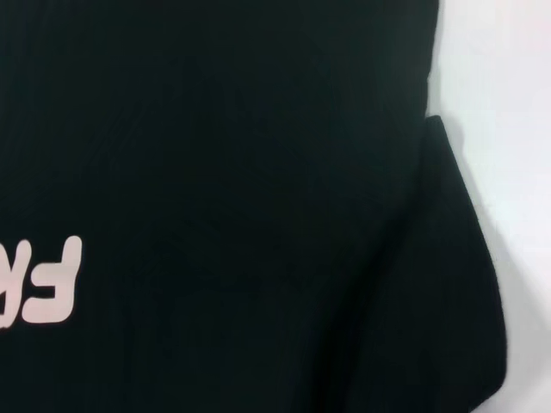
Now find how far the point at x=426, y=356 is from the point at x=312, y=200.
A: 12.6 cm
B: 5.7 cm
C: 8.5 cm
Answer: C: 8.5 cm
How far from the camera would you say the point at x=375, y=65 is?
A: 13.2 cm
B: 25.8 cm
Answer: B: 25.8 cm
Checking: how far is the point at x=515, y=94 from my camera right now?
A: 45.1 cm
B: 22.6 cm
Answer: B: 22.6 cm
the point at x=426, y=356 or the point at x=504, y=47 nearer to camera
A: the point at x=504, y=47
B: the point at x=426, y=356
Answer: B: the point at x=426, y=356
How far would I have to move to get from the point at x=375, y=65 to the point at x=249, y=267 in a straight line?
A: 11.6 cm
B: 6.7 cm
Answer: A: 11.6 cm
